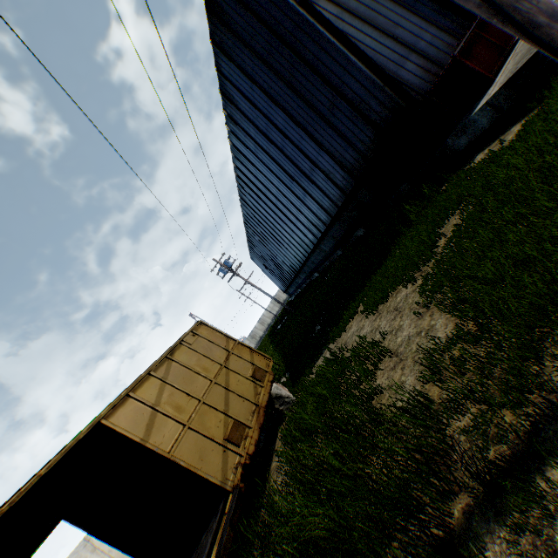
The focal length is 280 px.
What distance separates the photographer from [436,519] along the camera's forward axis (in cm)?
229

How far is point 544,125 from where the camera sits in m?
4.50

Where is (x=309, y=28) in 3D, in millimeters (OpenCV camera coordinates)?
(948, -7903, 8797)

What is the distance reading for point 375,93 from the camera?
28.5 ft

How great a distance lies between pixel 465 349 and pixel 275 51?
12146 mm

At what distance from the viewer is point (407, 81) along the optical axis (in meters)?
8.74

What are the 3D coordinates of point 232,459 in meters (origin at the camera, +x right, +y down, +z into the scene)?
(-1.05, 4.08, 6.30)

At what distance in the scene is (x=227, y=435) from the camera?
22.1ft

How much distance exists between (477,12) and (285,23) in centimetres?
1006

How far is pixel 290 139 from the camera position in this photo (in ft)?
46.3

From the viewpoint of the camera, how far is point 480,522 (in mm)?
2152

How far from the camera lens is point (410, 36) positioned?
9031 mm

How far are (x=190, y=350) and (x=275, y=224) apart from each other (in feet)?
63.2

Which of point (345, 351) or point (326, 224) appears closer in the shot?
point (345, 351)

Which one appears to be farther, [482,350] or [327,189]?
[327,189]

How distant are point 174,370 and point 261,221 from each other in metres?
23.2

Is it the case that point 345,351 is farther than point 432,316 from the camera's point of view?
Yes

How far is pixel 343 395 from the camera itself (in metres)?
5.41

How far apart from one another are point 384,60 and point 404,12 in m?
2.06

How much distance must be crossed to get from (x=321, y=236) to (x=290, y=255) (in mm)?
11259

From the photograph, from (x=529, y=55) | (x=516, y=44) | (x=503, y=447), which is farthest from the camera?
(x=516, y=44)

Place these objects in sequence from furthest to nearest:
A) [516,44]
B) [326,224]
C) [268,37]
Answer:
[326,224]
[268,37]
[516,44]

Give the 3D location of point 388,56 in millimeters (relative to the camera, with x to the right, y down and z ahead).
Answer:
(3471, -7067, 8852)
